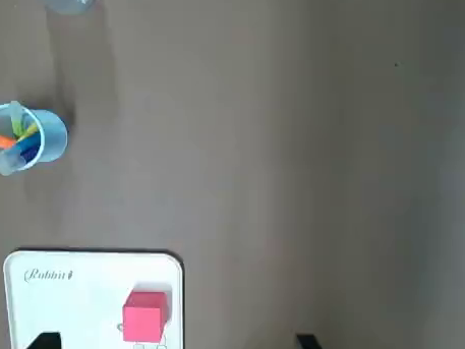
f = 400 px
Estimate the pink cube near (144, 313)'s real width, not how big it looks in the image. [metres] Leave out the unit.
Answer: 0.070
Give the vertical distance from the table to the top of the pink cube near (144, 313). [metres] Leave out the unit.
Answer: 0.063
